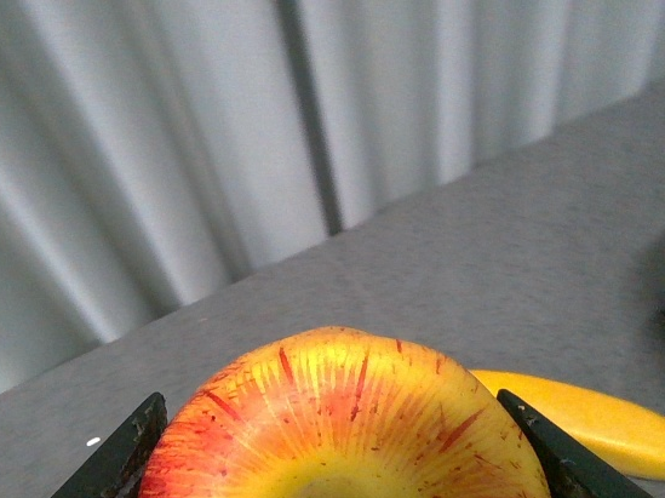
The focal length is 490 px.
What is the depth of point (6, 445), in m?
0.38
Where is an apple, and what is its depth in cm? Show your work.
Location: (343, 454)
Opposite edges: (153, 454), (533, 454)
Apparent size = 533 - 153 = 380 px
Actual size ≈ 5.8 cm
Depth = focal length · actual size / apparent size = 490 · 5.8 / 380 = 7.5 cm
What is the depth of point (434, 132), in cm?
48.0
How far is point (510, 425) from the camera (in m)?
0.07
